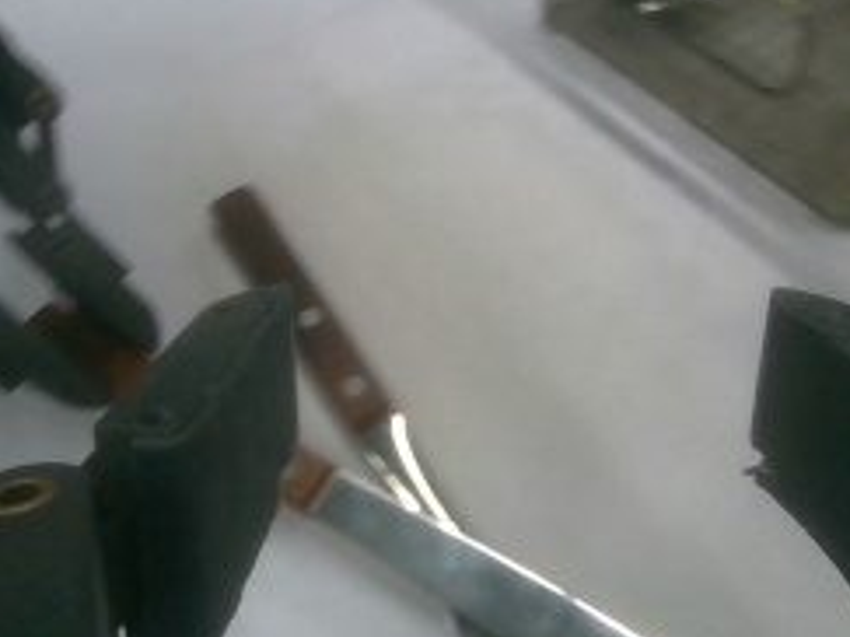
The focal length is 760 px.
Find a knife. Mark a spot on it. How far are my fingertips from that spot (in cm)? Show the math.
Where the fingertips would meet: pixel (517, 329), depth: about 11.2 cm
Knife: pixel (501, 596), depth: about 17.3 cm
Forward = object depth - fingertip depth = 17.3 - 11.2 = 6.1 cm
Right of the fingertips: about 0.1 cm
Down from the fingertips: about 6.5 cm
Distance = sqrt(forward^2 + right^2 + down^2) = sqrt(6.1^2 + 0.1^2 + 6.5^2) = 8.9 cm
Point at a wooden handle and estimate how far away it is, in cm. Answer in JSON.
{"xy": [351, 390], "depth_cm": 20.2}
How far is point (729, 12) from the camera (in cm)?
29.7
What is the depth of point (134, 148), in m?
0.280
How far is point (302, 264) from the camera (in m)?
0.237
